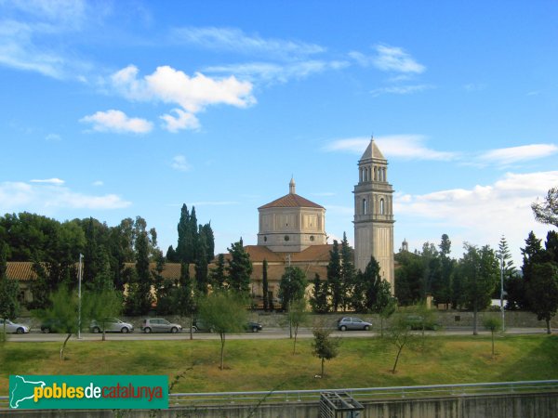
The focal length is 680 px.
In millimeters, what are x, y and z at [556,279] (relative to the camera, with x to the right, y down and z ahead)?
(20995, 5310, 51625)

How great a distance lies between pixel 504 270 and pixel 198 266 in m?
27.9

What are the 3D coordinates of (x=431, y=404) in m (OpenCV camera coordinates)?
(6.88, 8.81, 30.70)

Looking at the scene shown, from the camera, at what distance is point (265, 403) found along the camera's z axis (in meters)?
29.6

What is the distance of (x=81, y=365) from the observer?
36.5 metres

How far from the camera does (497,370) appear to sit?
131 ft

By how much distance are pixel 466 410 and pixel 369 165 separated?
4952cm

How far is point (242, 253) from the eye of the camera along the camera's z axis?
199ft

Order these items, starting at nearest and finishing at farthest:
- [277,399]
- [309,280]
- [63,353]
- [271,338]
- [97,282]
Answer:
[277,399] → [63,353] → [271,338] → [97,282] → [309,280]

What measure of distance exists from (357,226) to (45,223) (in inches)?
1404

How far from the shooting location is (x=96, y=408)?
27.2 m

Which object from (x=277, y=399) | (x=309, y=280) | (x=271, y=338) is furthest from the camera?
(x=309, y=280)

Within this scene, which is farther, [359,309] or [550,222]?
[359,309]

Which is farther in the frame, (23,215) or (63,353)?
(23,215)

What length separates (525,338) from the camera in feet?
153

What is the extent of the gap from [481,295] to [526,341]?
280 inches

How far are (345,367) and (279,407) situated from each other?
384 inches

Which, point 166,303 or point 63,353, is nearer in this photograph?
point 63,353

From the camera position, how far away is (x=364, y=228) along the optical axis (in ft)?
257

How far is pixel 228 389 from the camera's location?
3450 centimetres

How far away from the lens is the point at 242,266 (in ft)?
197

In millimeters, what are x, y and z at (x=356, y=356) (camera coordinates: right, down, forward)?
(4607, 8746, 40500)

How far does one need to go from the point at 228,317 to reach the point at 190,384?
5.58 metres
